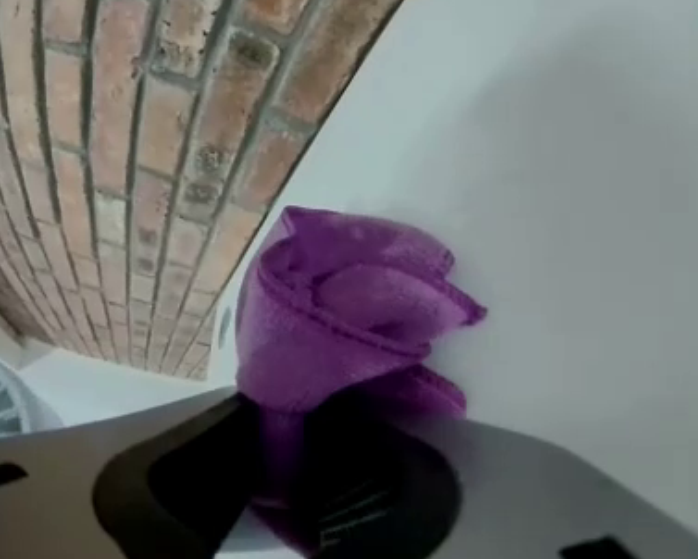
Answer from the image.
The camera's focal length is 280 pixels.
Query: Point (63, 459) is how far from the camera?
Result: 3.4 centimeters
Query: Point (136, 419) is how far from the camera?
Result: 5.9 centimeters
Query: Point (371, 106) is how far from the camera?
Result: 18.6 centimeters
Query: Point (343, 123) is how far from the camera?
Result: 21.8 centimeters
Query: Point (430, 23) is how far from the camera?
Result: 13.9 centimeters
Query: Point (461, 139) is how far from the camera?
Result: 11.8 centimeters
